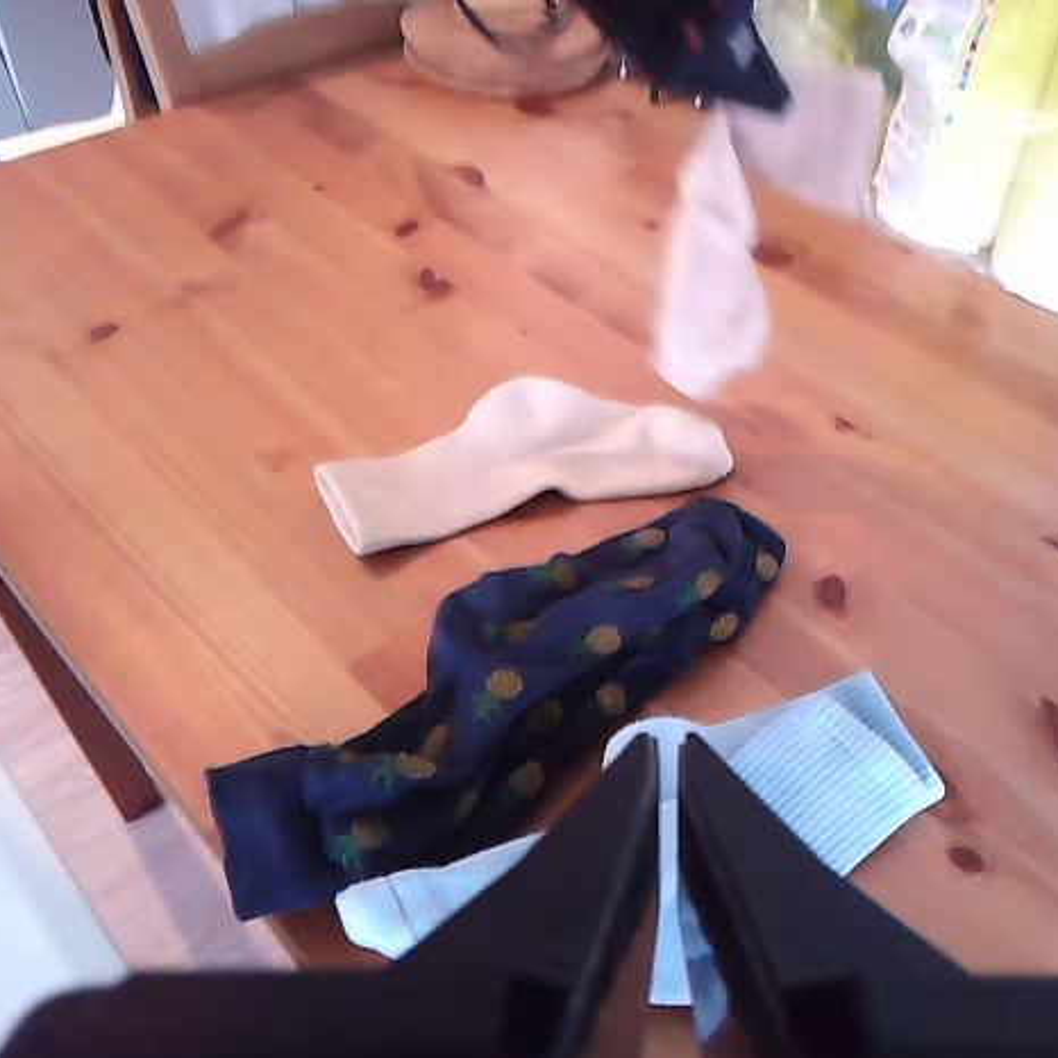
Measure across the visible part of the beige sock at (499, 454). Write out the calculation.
Real size ≈ 20.6 cm
Edges: (321, 491), (695, 415)
Size in pixels = √((695 − 321)² + (491 − 415)²) = 382 px
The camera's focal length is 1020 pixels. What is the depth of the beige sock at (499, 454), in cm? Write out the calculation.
Distance from the camera = focal length × real size / size in pixels = 1020 × 20.6 / 382 = 55.0 cm
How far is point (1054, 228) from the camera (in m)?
0.689
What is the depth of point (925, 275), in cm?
74.0
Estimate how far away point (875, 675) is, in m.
0.491
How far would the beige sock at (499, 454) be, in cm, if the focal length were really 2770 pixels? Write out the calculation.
Distance from the camera = focal length × real size / size in pixels = 2770 × 20.6 / 382 = 149.4 cm
